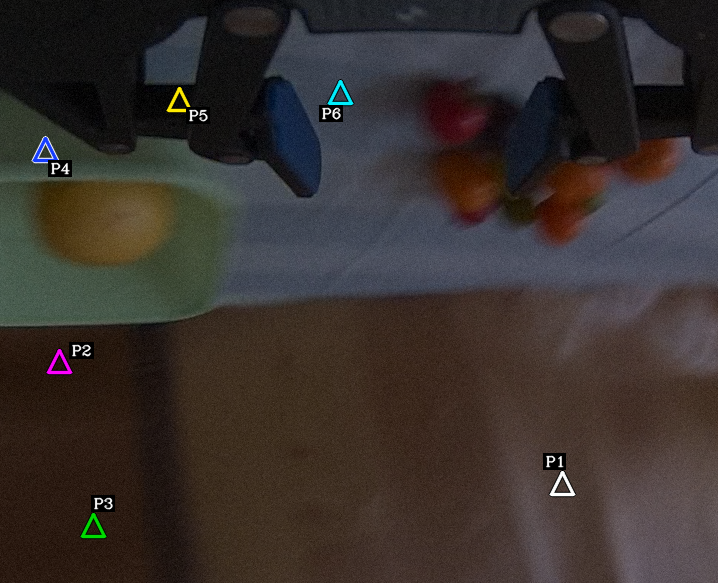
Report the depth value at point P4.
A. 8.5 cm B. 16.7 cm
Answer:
B
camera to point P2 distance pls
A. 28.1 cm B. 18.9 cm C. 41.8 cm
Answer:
C
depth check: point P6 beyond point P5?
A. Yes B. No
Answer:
A
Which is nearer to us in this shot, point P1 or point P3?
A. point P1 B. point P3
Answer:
B
